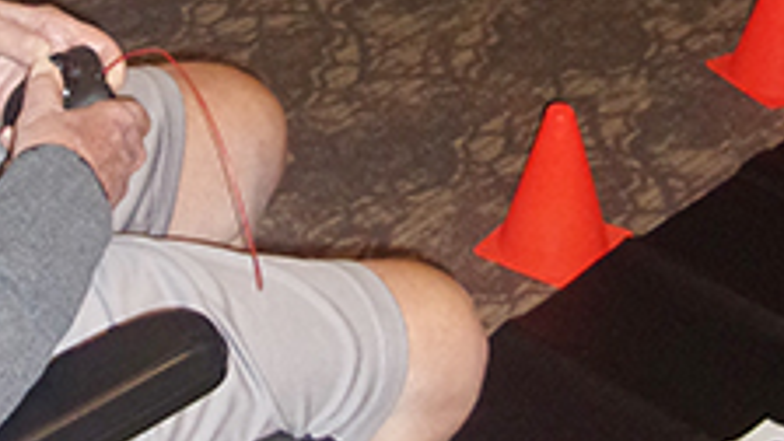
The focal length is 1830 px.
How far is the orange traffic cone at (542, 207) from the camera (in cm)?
196.0
